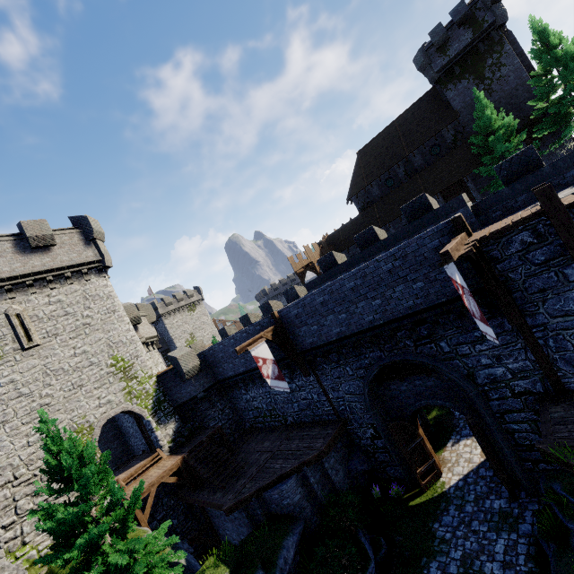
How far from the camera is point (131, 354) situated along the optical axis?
20.1m

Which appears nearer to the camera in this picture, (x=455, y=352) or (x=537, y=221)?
(x=537, y=221)

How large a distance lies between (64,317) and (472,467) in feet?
80.5

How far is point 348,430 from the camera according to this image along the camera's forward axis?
16.0 metres

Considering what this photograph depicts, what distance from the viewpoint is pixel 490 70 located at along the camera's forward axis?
93.8ft

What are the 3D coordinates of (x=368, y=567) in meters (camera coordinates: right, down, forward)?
(2.99, 10.34, 10.59)

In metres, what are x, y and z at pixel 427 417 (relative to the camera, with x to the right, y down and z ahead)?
(9.35, 8.70, 19.12)

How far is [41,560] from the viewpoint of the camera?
29.3 feet

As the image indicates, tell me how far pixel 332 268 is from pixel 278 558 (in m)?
13.5

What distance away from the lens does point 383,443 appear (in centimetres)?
1483

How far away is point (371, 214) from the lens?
37531 mm

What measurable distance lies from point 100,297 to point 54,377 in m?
5.68

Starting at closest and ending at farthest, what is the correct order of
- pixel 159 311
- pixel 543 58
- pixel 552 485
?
pixel 552 485 → pixel 543 58 → pixel 159 311

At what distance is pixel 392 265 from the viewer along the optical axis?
37.5 ft

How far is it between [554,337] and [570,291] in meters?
1.60

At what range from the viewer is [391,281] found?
1164 cm

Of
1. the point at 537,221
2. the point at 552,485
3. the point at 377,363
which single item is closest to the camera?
the point at 537,221

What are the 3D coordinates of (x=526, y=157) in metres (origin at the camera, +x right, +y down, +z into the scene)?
(9.44, -5.10, 11.29)

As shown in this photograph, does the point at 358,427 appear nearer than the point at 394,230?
Yes

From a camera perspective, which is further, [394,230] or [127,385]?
[394,230]

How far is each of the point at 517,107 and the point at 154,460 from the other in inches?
1706

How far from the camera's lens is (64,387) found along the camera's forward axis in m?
17.0

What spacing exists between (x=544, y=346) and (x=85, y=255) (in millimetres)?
25592
